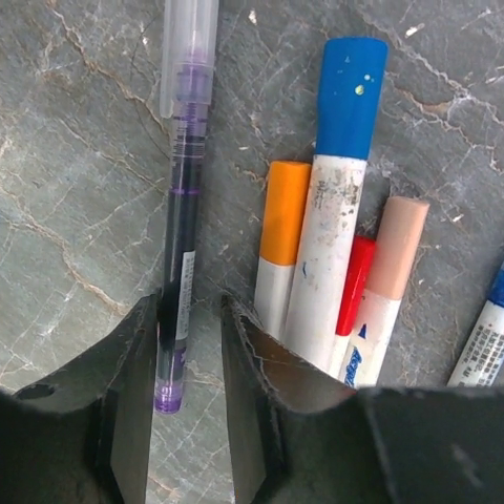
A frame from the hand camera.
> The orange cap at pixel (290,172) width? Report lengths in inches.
My estimate is 0.4 inches.
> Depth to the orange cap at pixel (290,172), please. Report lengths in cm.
About 13.0 centimetres from the camera.
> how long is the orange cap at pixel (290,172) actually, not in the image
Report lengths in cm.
Maybe 3.1 centimetres.
